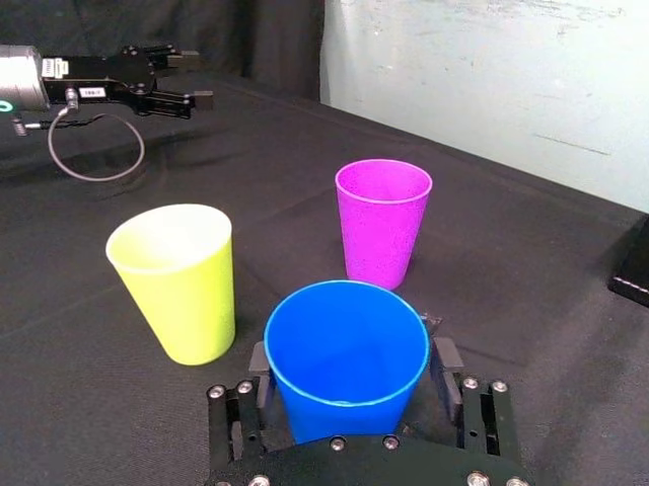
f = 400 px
<question>checking depth order, point (447, 389) or the blue cup at (345, 355) nearer the camera?</question>
<answer>point (447, 389)</answer>
<question>What's the distance to the yellow-green cup at (177, 278) from the camera position (millimeters)? A rough figure will do.</question>
<answer>189</answer>
<question>If I'm looking through this camera, how far away is point (269, 139) (millimeters)? A rough figure will do.</question>
<answer>543</answer>
<question>How much distance separates the camera from point (26, 196) (millimeters)? A rough figure will do.</question>
<answer>412</answer>
<question>Give the depth of point (278, 444) relative to the camera. (Unit: millimeters) A rough figure will do.</question>
<answer>203</answer>
<question>Tell me the distance from the camera to point (337, 100). (Unit: millimeters) A rough figure will do.</question>
<answer>1040</answer>
<question>Tell me the depth offset from point (563, 463) to point (581, 221). (Unit: millimeters) A rough figure will do.</question>
<answer>178</answer>
